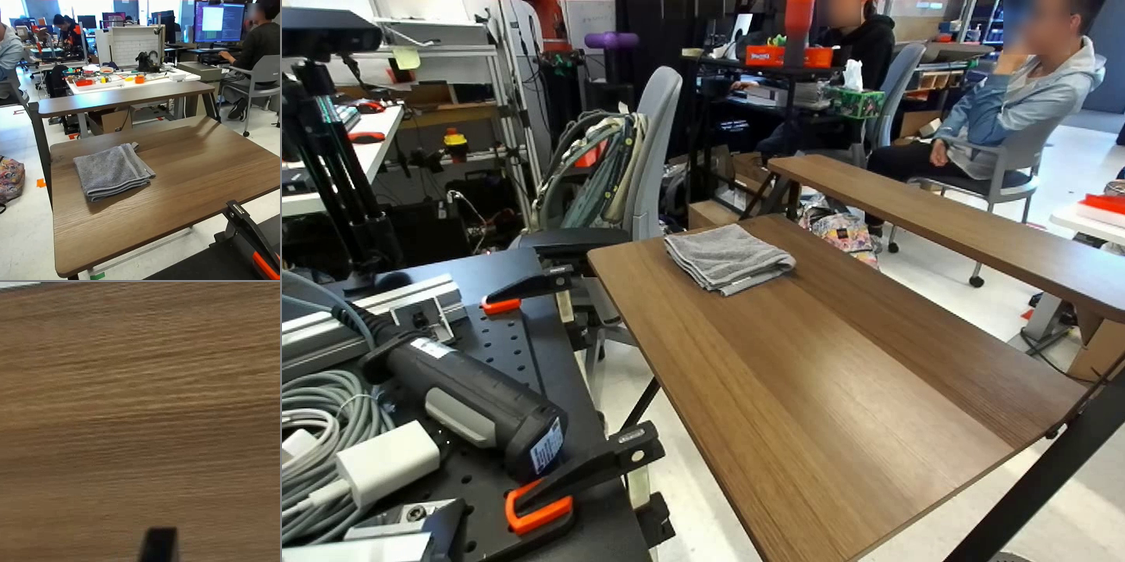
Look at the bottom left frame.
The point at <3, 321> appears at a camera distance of 550 mm.
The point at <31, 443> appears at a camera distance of 576 mm.
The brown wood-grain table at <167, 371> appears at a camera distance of 549 mm.
